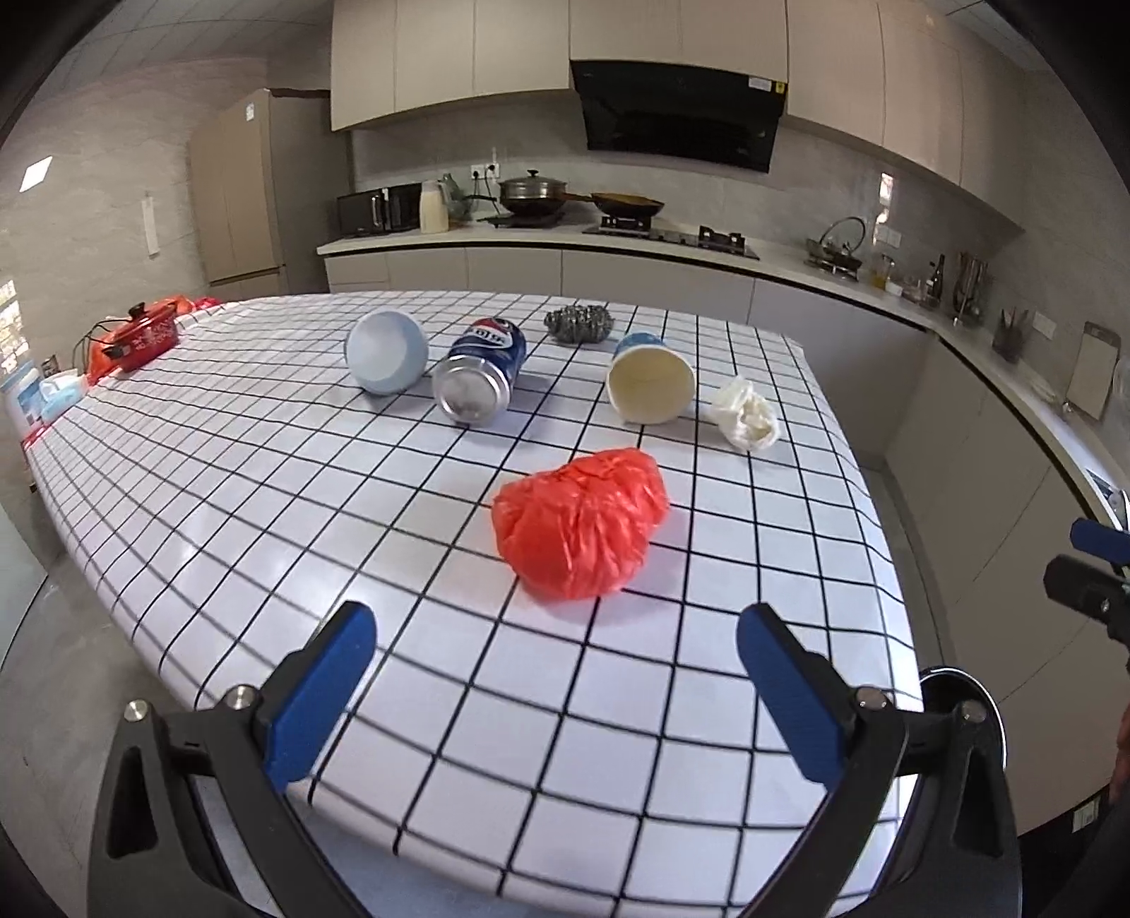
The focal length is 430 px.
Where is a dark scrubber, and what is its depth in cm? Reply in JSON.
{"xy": [580, 325], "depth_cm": 46.0}
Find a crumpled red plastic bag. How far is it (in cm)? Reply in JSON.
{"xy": [581, 522], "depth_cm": 20.6}
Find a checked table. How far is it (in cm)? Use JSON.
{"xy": [283, 495], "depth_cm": 28.0}
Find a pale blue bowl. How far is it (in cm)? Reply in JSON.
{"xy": [387, 352], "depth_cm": 37.2}
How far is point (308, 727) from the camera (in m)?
0.067
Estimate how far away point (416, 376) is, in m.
0.396
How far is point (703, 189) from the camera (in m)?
1.617
